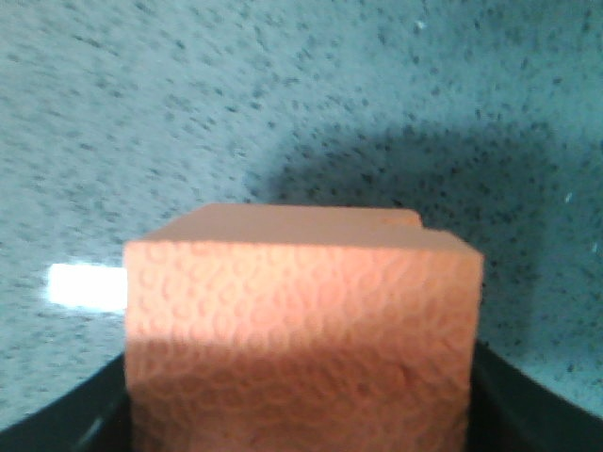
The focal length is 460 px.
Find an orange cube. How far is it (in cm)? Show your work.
Position in the image: (298, 329)
Edge pixels: (126, 328), (476, 328)
Apparent span = 476 − 126 = 350 px
True span ≈ 5.8 cm
Depth = focal length × true span / apparent span = 460 × 5.8 / 350 = 7.6 cm
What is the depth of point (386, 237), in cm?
8.5
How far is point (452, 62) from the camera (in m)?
0.151
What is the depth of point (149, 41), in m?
0.158
